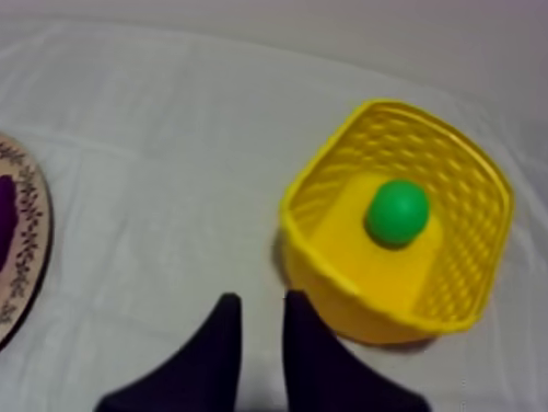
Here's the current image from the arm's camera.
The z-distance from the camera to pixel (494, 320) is 15 inches.
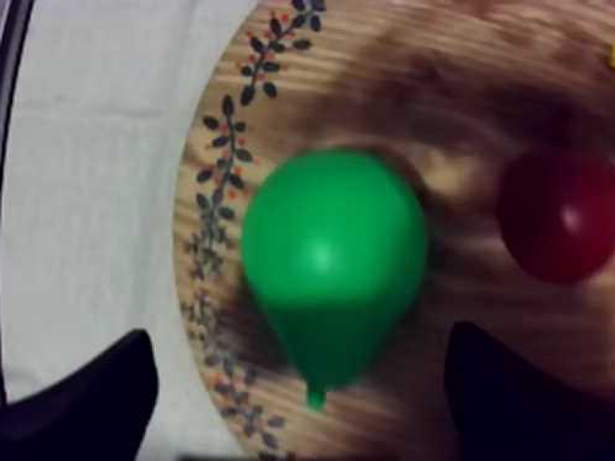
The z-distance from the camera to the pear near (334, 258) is 5 inches.
